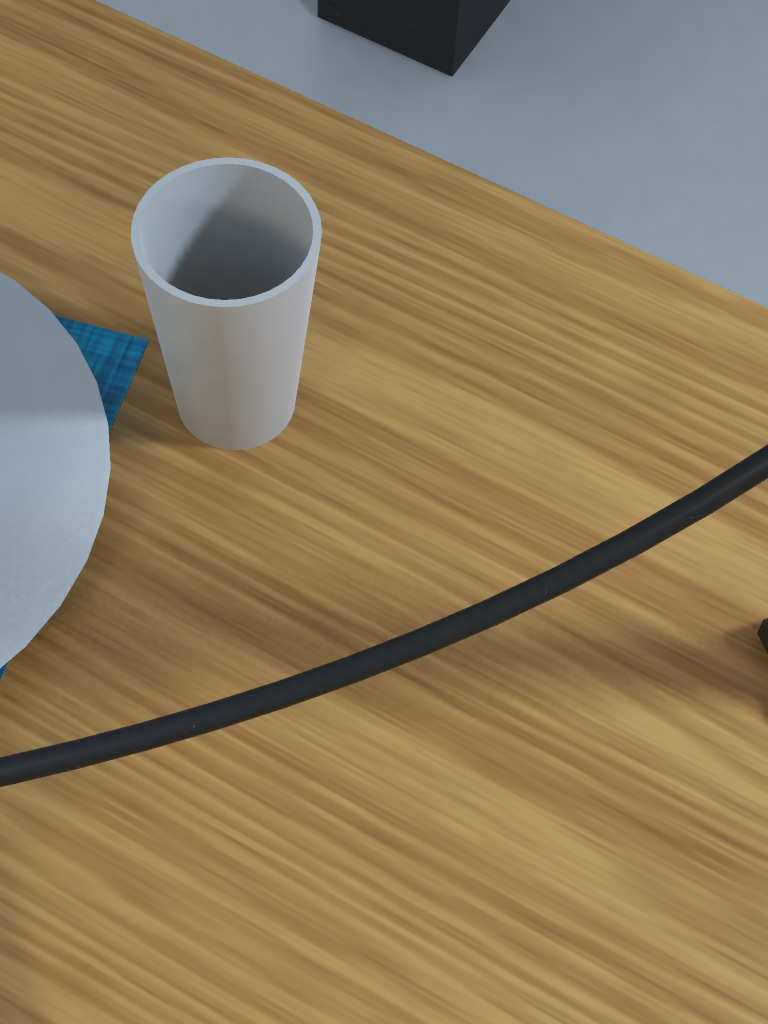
**Question:** Report the depth value at the surface at (178, 247).
**Answer:** The depth is 27.5 inches.

**Question:** distance from camera to the cup at pixel (229, 256)?
**Answer:** Looks like 28.1 inches.

**Question:** Give me the depth of the surface at (282, 180).
**Answer:** Roughly 26.6 inches from the viewpoint.

**Question:** depth of the surface at (270, 256)
**Answer:** About 27.9 inches.

**Question:** Find the depth of the surface at (390, 1018).
**Answer:** Close to 24.8 inches.

**Question:** At what distance from the camera does the surface at (560, 125) appear?
**Answer:** It's 72.9 inches away.

